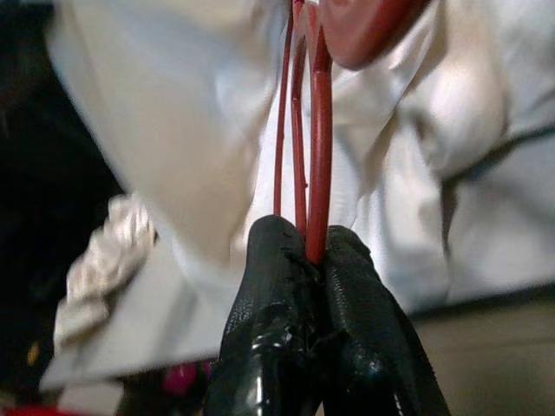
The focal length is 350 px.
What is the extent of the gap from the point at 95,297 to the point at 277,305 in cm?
68.9

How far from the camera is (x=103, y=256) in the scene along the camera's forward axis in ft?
2.260

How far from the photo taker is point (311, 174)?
7.3 cm

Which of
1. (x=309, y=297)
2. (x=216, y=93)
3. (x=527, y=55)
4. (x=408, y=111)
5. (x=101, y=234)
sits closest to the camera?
(x=309, y=297)

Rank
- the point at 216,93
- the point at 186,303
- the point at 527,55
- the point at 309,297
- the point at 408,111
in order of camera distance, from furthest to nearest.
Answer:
1. the point at 186,303
2. the point at 216,93
3. the point at 408,111
4. the point at 527,55
5. the point at 309,297

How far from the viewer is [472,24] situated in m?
0.132

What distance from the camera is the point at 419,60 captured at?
0.489 ft

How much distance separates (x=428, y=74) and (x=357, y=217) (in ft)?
0.239

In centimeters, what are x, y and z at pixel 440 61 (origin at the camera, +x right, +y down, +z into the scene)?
(6.4, -6.0, 14.3)

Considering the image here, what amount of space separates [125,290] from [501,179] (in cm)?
69.5

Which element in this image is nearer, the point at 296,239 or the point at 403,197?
the point at 296,239

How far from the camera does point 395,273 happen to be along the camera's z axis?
0.164 m

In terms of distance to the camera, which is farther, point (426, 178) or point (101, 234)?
point (101, 234)

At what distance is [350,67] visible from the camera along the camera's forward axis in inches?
2.37

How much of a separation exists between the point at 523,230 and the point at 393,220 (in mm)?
50

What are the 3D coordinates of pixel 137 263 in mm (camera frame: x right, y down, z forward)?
(-281, 105, 671)

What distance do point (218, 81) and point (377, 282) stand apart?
8.86 inches

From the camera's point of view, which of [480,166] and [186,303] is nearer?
[480,166]

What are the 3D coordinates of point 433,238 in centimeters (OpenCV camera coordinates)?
(6.7, 1.4, 15.8)

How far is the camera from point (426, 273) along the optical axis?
156 millimetres

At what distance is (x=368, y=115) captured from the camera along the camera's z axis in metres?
0.167

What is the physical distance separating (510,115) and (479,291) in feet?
0.237

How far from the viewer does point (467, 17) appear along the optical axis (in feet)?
0.436
